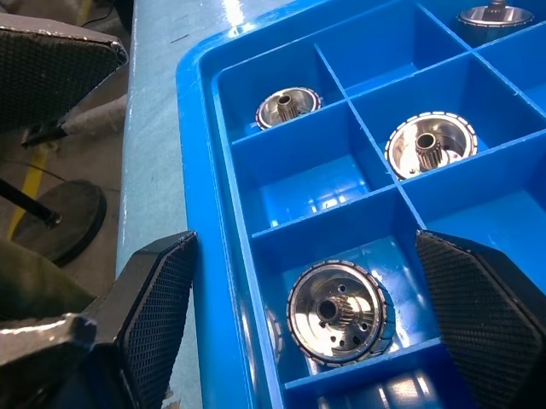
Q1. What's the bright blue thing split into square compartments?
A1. A divided plastic tray

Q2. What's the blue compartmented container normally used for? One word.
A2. Storage

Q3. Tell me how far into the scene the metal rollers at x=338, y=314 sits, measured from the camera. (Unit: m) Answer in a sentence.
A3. It's about 0.114 meters away.

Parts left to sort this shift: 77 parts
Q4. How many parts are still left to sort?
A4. 77 parts

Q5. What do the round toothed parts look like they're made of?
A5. They look like they're made of shiny metal.

